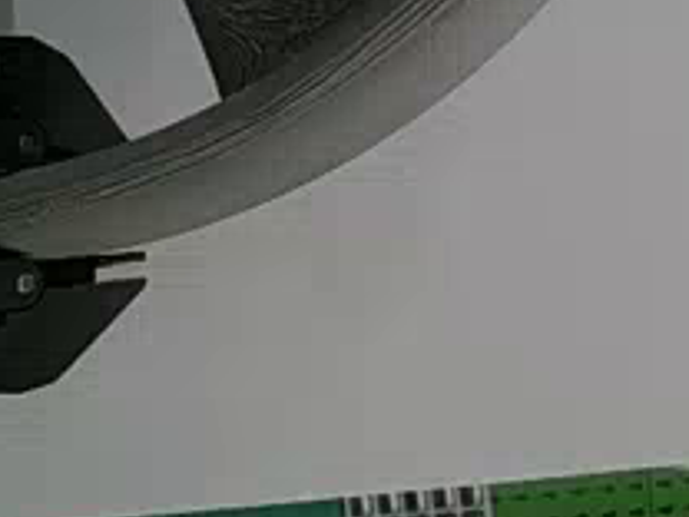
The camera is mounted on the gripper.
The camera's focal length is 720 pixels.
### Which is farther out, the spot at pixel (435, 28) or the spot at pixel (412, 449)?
The spot at pixel (412, 449), I'd say.

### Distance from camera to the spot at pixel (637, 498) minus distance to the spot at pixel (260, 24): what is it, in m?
Around 1.099 m, I think.

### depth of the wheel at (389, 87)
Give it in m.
About 0.100 m from the camera.

